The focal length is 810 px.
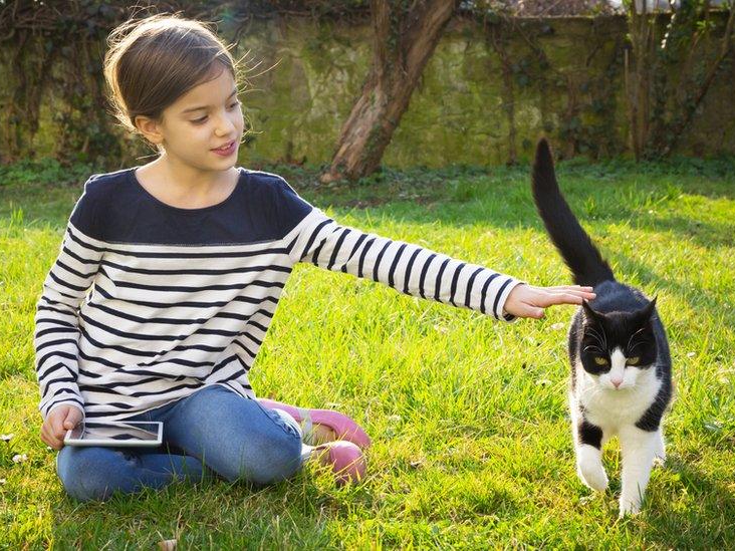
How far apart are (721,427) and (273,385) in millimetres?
1455

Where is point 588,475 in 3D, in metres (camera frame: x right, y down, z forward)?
(0.58, 0.53, 2.13)

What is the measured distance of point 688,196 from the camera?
6.31 metres

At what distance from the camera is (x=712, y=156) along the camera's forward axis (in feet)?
27.8

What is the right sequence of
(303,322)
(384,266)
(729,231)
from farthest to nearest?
1. (729,231)
2. (303,322)
3. (384,266)

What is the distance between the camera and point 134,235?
2.20 metres

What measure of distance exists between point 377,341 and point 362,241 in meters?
0.99

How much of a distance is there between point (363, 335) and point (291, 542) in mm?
1390

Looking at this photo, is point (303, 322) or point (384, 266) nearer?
point (384, 266)

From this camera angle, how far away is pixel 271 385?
2816mm

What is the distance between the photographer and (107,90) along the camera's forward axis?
836 cm

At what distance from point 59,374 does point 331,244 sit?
80cm

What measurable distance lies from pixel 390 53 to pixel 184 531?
6.03 metres

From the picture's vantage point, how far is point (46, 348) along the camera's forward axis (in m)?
2.21

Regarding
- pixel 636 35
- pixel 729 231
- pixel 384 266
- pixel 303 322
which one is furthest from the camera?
pixel 636 35

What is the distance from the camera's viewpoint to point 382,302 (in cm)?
356

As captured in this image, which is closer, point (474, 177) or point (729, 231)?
point (729, 231)

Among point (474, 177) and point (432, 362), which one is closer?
point (432, 362)

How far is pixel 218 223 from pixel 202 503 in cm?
74

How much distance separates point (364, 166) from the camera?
755cm

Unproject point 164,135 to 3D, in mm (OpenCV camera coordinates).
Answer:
(-543, -373, 2164)

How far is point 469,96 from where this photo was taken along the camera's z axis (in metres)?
8.70

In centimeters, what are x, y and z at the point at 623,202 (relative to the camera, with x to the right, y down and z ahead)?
(186, -53, 588)
